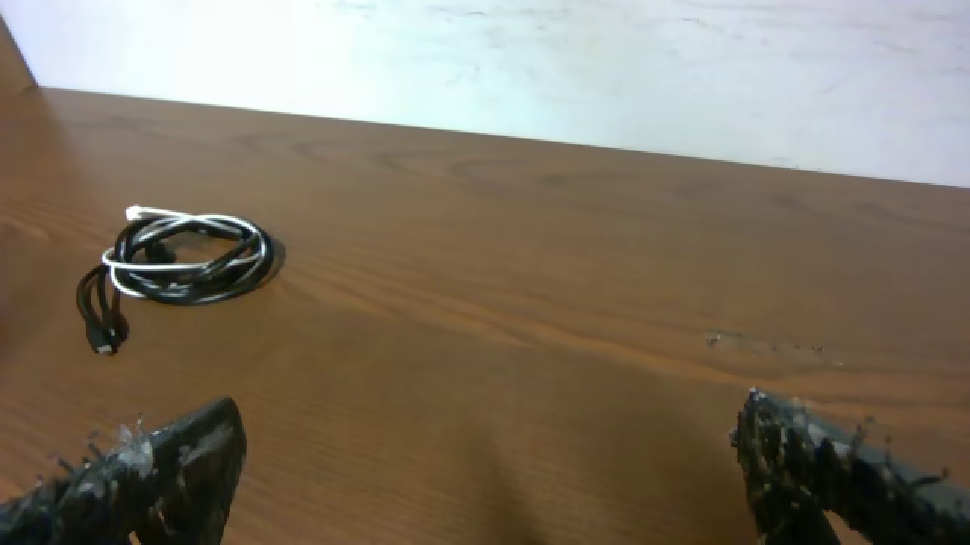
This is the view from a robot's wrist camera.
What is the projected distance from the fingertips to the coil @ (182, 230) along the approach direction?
30.5 centimetres from the fingertips.
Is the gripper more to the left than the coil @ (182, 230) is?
No
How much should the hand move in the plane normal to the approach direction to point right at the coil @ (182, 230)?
Go 24.7 centimetres to the left and 6.6 centimetres down.
